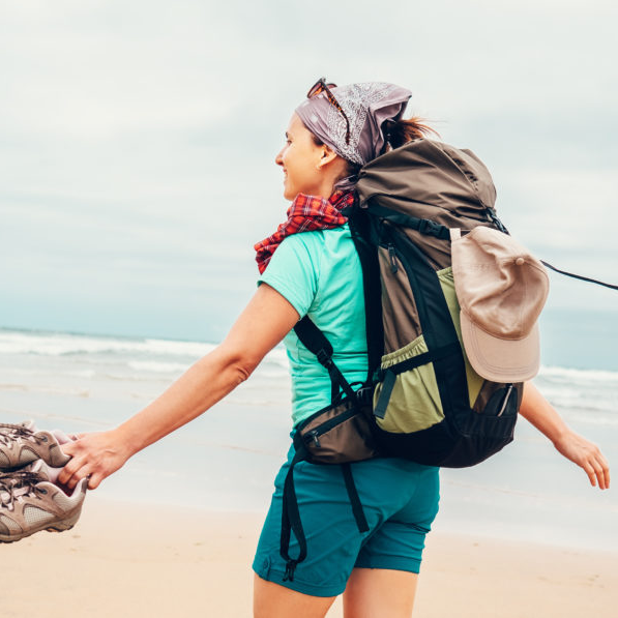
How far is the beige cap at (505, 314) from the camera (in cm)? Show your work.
Opposite edges: (497, 229), (502, 383)
Real span ≈ 31.6 cm
Apparent span = √((502 − 497)² + (383 − 229)²) = 154 px
Focal length ≈ 730 px
Depth = focal length × real span / apparent span = 730 × 31.6 / 154 = 149.8 cm
